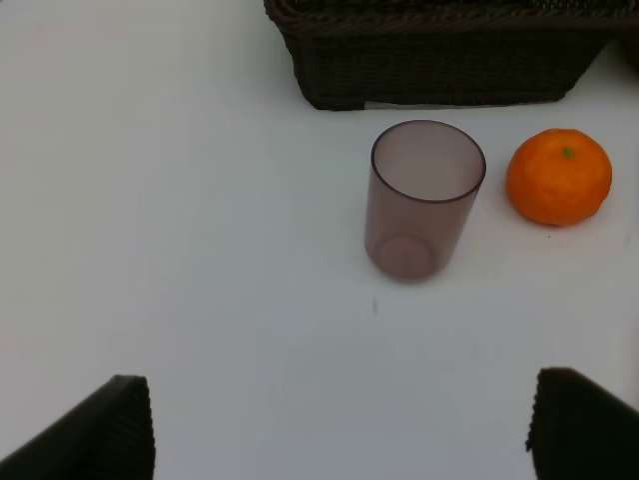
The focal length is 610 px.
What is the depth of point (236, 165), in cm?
49.3
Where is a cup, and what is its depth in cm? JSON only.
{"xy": [419, 200], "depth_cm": 35.3}
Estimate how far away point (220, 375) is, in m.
0.392
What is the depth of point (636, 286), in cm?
42.8
